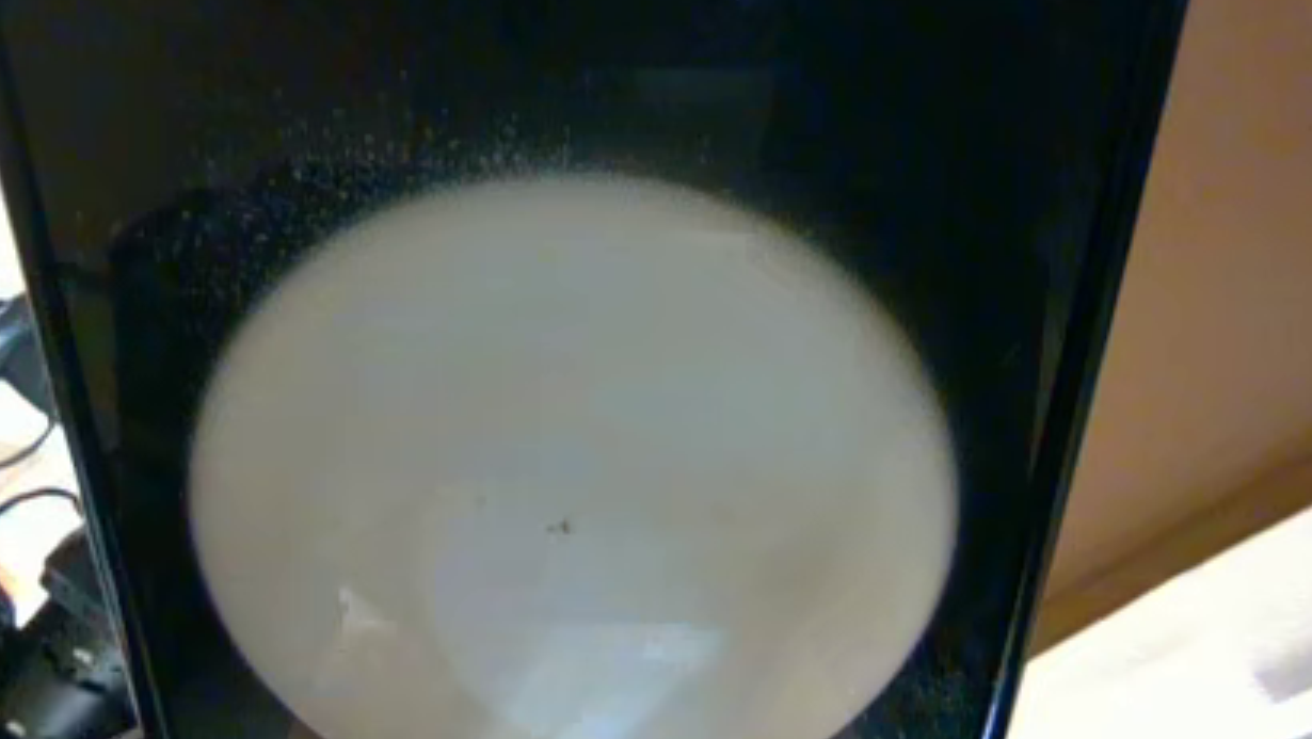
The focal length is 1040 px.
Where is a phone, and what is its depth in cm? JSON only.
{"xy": [571, 174], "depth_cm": 6.8}
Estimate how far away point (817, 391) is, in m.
0.073
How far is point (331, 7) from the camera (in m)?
0.064
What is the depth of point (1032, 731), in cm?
296.4
